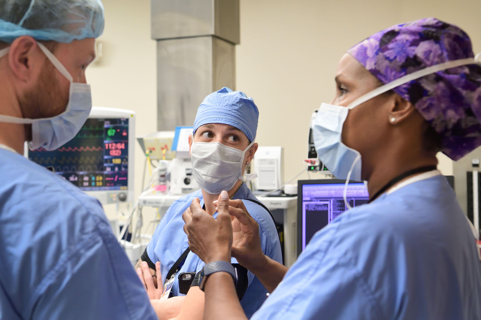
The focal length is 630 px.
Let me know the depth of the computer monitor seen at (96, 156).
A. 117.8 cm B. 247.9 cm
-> B
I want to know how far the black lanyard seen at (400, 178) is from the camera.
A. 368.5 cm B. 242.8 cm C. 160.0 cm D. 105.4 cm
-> D
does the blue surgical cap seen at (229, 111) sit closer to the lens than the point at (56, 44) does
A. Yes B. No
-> B
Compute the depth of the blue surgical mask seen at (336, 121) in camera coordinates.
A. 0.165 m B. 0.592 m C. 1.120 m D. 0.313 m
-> C
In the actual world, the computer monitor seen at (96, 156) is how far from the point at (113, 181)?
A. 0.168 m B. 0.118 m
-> B
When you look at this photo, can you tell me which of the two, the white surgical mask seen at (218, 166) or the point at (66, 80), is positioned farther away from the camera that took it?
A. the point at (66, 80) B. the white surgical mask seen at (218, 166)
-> B
